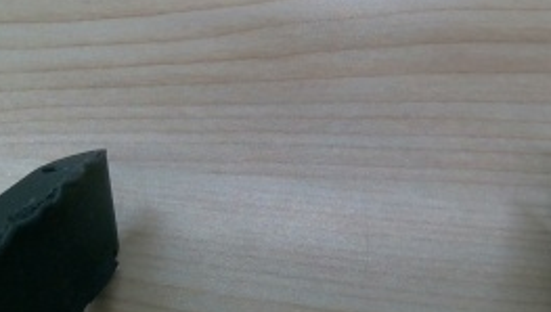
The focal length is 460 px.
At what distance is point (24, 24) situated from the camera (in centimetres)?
12.6

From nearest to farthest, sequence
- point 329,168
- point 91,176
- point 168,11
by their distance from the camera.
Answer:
point 91,176 < point 329,168 < point 168,11

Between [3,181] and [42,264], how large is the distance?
0.05 meters

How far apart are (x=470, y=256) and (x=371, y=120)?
3.8 centimetres

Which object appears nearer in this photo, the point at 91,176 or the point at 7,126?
the point at 91,176

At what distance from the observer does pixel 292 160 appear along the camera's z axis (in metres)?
0.11

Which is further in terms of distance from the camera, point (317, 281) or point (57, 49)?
point (57, 49)

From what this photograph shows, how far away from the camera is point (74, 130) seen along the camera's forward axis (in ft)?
0.36

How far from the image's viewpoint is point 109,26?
124mm

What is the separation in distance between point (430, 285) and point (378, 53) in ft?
0.19

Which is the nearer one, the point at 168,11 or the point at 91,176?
the point at 91,176

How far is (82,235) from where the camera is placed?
0.253 ft

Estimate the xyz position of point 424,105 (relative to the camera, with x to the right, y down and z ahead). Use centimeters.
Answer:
(3.7, -1.2, 11.0)

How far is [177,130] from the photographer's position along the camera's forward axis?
0.361ft

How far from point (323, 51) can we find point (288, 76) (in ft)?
0.04

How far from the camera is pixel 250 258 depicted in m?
0.10

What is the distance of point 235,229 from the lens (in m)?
0.10

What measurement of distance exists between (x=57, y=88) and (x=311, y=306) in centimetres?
8.2

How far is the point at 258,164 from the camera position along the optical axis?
0.346ft

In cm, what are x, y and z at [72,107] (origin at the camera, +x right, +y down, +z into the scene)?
(-5.0, -1.2, 11.4)

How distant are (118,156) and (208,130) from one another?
0.071 ft

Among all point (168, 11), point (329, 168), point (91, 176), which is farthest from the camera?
point (168, 11)

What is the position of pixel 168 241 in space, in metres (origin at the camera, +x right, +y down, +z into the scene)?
(-0.023, 0.018, 0.099)
